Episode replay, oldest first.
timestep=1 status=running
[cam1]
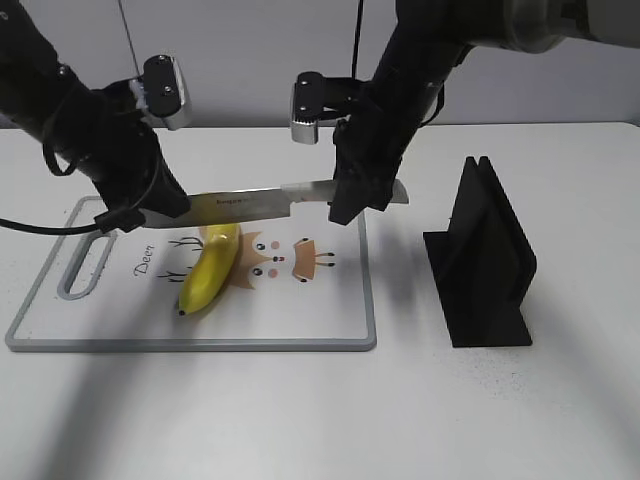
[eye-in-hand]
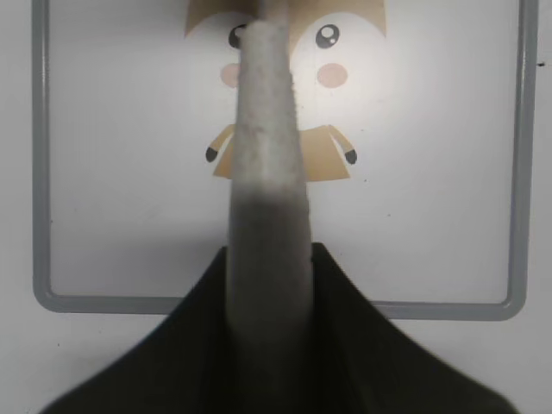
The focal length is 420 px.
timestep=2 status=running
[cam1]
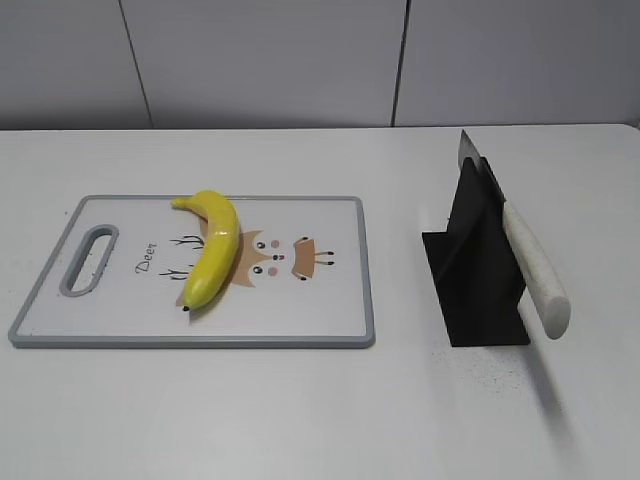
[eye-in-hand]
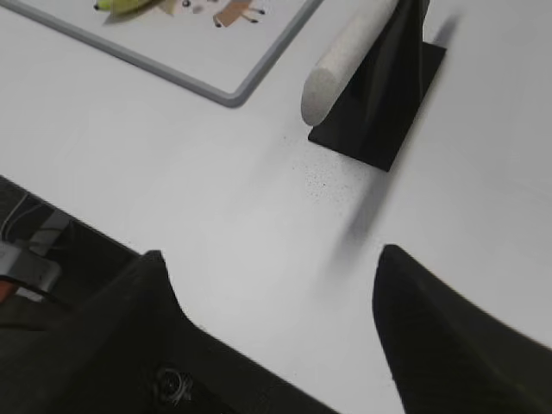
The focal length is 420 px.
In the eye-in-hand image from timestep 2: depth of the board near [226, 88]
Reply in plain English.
Its depth is about 41.8 cm.
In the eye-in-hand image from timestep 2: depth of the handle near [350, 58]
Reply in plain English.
Roughly 23.8 cm.
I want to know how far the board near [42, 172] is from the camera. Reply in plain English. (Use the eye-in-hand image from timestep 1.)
I'd estimate 19.9 cm.
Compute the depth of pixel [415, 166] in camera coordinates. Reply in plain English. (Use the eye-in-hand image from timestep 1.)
It's about 18.9 cm away.
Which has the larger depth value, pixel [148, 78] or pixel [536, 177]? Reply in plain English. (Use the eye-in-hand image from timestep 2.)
That would be pixel [148, 78].
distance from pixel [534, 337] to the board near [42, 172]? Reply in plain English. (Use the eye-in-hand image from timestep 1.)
Estimated: 24.2 cm.
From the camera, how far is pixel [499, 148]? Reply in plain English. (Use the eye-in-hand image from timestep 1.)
About 18.7 cm from the camera.
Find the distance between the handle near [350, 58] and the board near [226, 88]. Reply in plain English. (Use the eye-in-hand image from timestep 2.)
Looks like 20.4 cm.
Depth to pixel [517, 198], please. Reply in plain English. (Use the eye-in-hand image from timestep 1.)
That's 18.8 cm.
